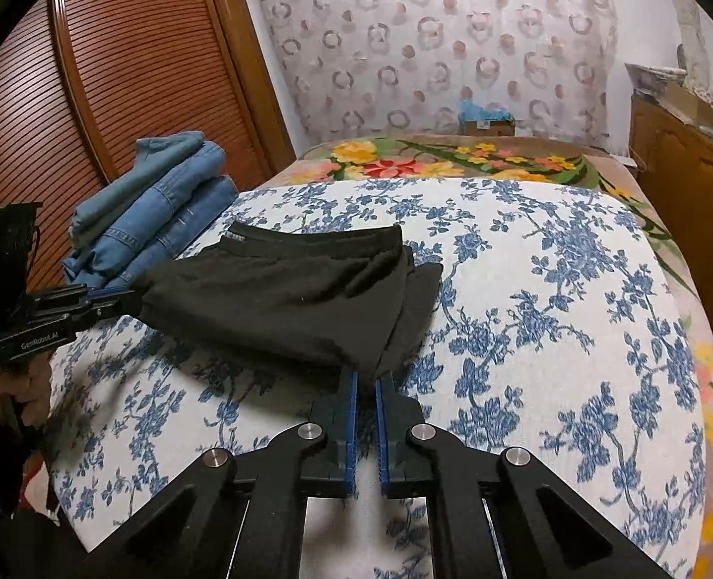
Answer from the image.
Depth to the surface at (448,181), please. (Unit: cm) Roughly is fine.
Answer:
Estimated at 32 cm.
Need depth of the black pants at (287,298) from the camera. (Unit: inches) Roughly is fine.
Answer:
7 in from the camera.
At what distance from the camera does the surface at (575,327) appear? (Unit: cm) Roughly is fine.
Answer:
Approximately 16 cm.
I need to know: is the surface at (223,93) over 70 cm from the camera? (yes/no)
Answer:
yes
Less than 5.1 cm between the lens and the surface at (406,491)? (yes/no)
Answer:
no
